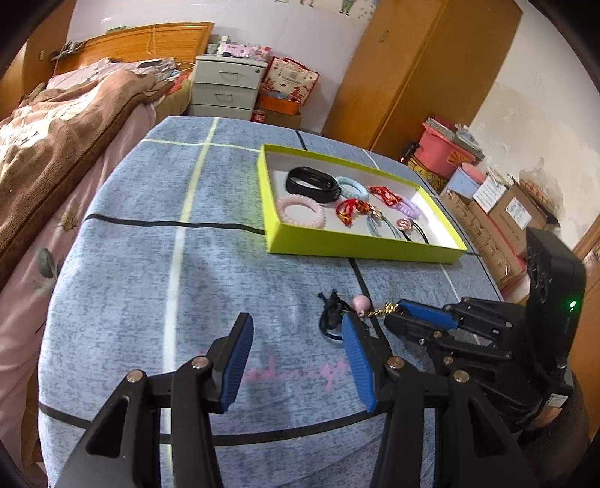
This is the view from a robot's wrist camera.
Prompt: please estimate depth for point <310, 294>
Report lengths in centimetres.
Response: The camera is 17.8 centimetres from point <310, 294>.

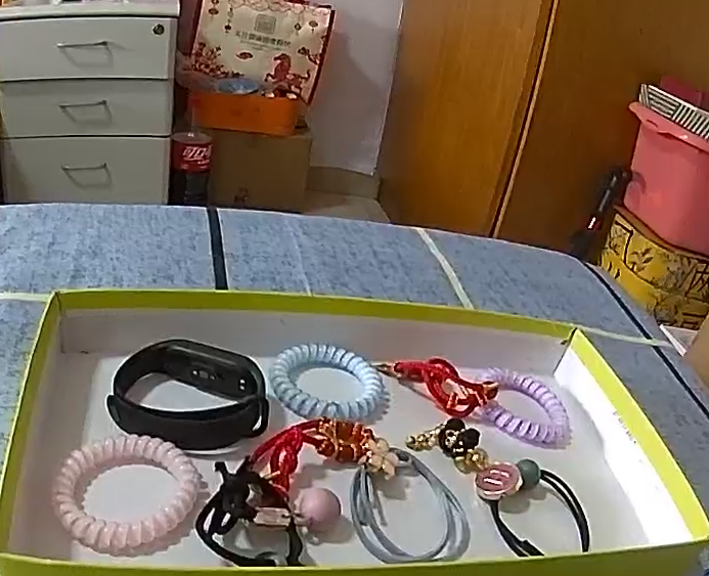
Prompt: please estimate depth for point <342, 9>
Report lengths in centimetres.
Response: The camera is 171.9 centimetres from point <342, 9>.

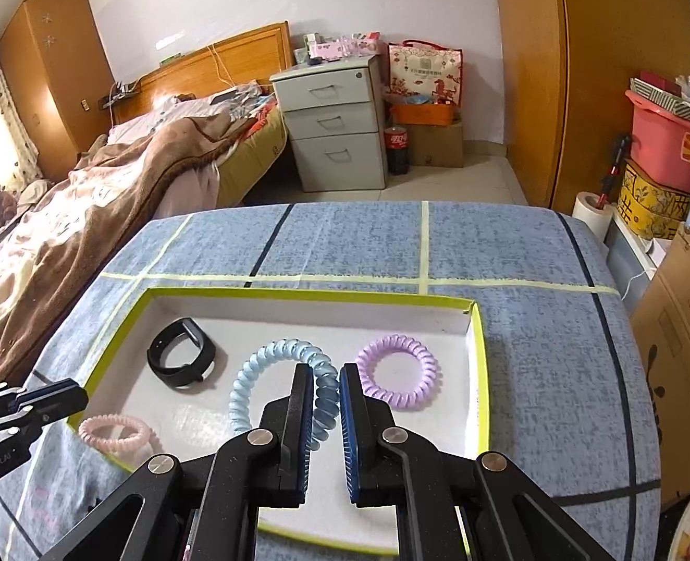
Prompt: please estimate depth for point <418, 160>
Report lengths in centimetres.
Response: The camera is 147.3 centimetres from point <418, 160>.

